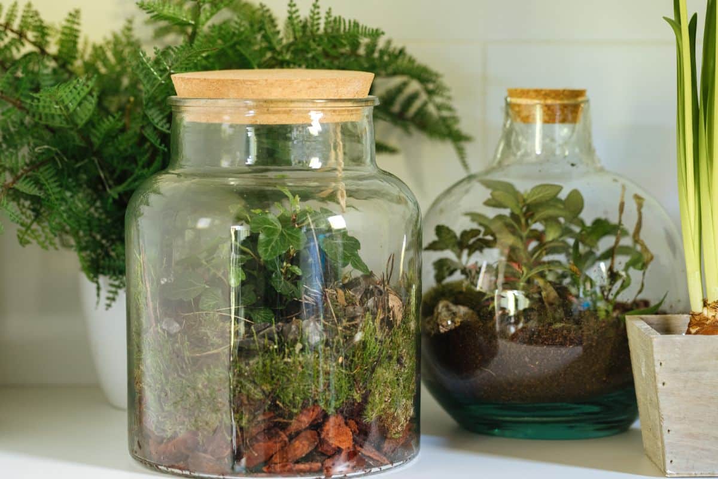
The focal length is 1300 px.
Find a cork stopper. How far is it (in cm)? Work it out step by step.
Position in the image: (275, 94)
Endpoints: (177, 94), (367, 94)
Apparent span = 367 - 177 = 190 px
Actual span ~ 13.5 cm
Distance from the camera = focal length * actual span / apparent span = 1300 * 13.5 / 190 = 92.4 cm
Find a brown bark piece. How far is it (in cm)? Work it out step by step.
Position in the image: (293, 467)
Endpoints: (262, 469), (321, 467)
Apparent span = sqrt((321 - 262)**2 + (469 - 467)**2) = 59 px
Actual span ~ 4.1 cm
Distance from the camera = focal length * actual span / apparent span = 1300 * 4.1 / 59 = 90.3 cm
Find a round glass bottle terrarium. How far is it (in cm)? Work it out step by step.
Position in the image: (542, 279)
Endpoints: (525, 437), (565, 93)
Apparent span = sqrt((565 - 525)**2 + (437 - 93)**2) = 346 px
Actual span ~ 27.4 cm
Distance from the camera = focal length * actual span / apparent span = 1300 * 27.4 / 346 = 102.9 cm
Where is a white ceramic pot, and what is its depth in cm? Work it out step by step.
Position in the image: (107, 341)
Endpoints: (82, 275), (119, 409)
Apparent span = sqrt((119 - 82)**2 + (409 - 275)**2) = 139 px
Actual span ~ 12.2 cm
Distance from the camera = focal length * actual span / apparent span = 1300 * 12.2 / 139 = 114.1 cm
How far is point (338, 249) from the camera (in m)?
0.917
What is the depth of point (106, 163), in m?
1.077
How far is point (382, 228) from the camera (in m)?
0.951
